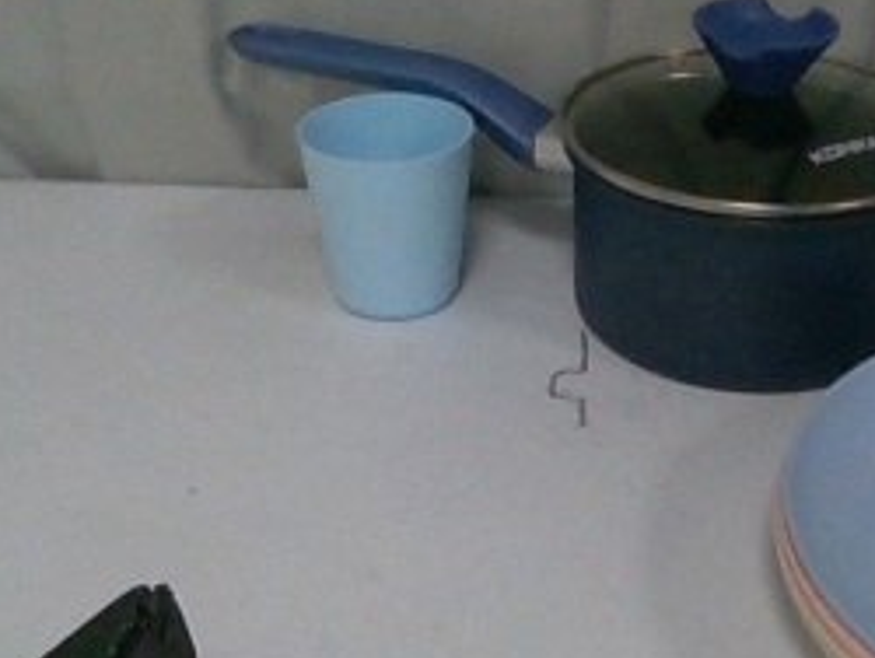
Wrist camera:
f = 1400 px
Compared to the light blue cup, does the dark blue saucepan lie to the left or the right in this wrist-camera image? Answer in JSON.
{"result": "right"}
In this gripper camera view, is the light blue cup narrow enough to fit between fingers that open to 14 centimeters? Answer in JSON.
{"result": true}
